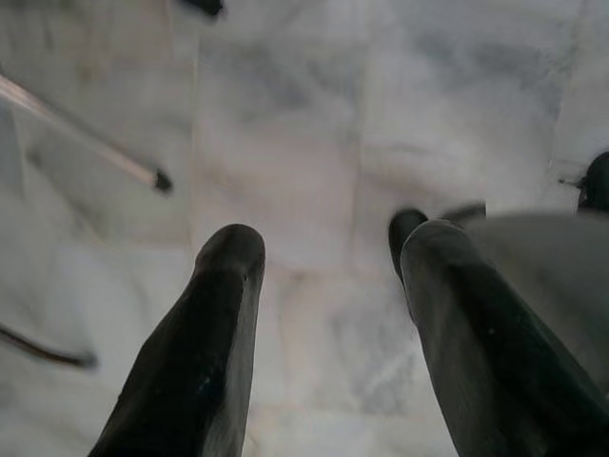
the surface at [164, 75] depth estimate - 58.5 centimeters
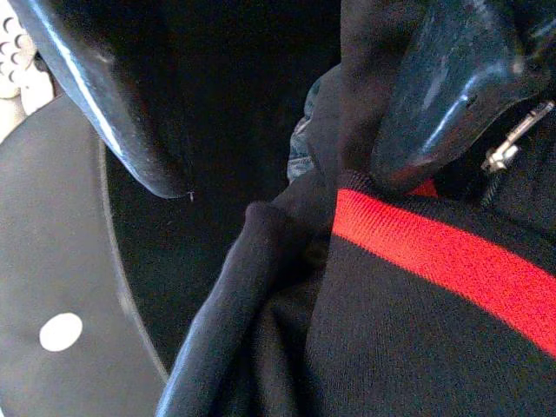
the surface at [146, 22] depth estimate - 6.4 centimeters
